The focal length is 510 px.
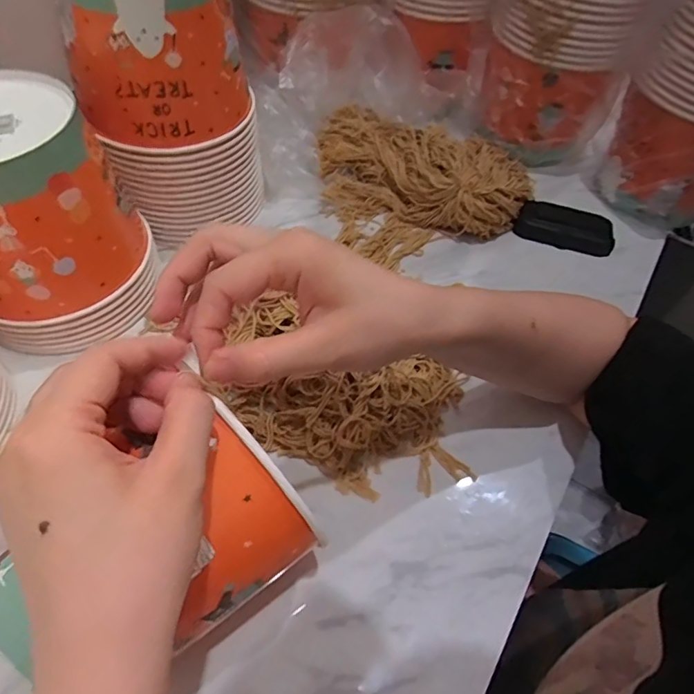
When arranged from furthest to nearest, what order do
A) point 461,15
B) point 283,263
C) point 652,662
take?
point 461,15
point 652,662
point 283,263

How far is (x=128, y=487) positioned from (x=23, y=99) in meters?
0.35

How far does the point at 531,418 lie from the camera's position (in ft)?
1.44

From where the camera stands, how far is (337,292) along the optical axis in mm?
241

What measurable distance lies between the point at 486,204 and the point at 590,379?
9.20 inches

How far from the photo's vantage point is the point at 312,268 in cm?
23.8

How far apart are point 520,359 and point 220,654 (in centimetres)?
27.6

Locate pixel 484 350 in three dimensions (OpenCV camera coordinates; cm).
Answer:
(8.4, 0.2, 31.1)

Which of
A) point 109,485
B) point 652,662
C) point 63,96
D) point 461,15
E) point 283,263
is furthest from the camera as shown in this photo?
point 461,15

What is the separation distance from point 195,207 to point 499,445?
1.213 feet

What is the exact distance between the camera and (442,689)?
322 mm

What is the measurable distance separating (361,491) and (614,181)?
0.48 meters

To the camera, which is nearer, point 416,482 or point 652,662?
point 652,662

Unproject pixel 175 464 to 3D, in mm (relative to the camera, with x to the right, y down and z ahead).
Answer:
(-67, 46, 197)

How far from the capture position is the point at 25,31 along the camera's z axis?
1.520 ft

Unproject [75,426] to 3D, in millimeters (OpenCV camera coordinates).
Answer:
(-99, 29, 185)

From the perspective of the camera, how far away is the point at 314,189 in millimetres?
587

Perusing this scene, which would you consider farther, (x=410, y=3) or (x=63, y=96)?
(x=410, y=3)

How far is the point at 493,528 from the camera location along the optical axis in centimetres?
38.4

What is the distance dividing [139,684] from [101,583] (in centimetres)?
3.8

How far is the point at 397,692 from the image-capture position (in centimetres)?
32.1

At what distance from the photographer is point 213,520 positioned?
245 millimetres
